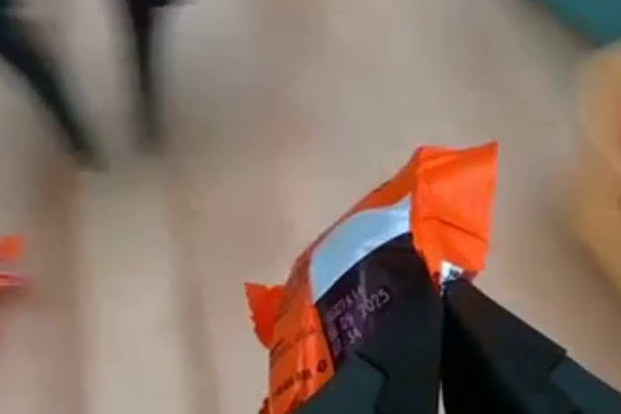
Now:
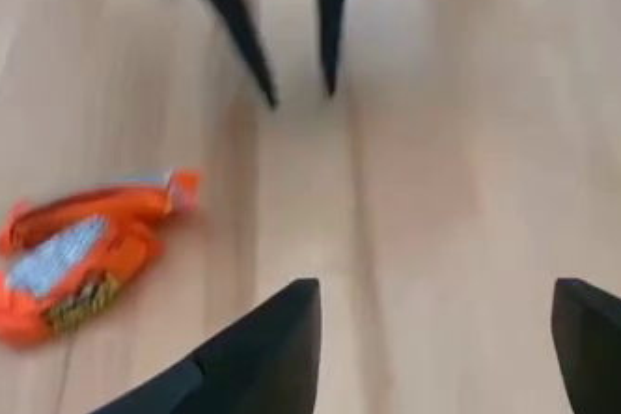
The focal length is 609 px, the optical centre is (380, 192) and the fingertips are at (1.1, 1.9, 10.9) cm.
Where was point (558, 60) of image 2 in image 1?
[369, 93]
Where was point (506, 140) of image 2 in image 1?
[322, 172]
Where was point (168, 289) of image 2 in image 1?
out of view
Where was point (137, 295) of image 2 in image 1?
out of view
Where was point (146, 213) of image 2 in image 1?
out of view
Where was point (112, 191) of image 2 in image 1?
out of view
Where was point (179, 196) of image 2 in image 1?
out of view
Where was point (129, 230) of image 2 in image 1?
out of view
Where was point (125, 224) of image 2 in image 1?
out of view
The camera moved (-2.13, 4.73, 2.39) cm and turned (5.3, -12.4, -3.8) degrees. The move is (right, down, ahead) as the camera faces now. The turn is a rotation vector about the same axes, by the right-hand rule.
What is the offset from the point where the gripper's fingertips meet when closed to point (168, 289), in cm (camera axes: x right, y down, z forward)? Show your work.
Same point in image 1: out of view, so can't triangulate
Estimated depth ≈ 24.5 cm
Right of the camera = (x - centre x) · depth / focal length = (168 - 380) · 24.5 / 609 = -8.5 cm
Down from the camera = (y - centre y) · depth / focal length = (289 - 192) · 24.5 / 609 = 3.9 cm
Offset = (right, down, depth) - fingertips = (-8.5, 3.9, 24.5) - (1.1, 1.9, 10.9) = (-9.6, 2.0, 13.6) cm
Between the fingers? no
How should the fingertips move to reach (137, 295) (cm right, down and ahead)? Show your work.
Same point in image 1: out of view, so can't triangulate
Estimated depth ≈ 24.4 cm
Right of the camera = (x - centre x) · depth / focal length = (137 - 380) · 24.4 / 609 = -9.7 cm
Down from the camera = (y - centre y) · depth / focal length = (295 - 192) · 24.4 / 609 = 4.1 cm
Offset = (right, down, depth) - fingertips = (-9.7, 4.1, 24.4) - (1.1, 1.9, 10.9) = (-10.8, 2.2, 13.5) cm
Between the fingers? no
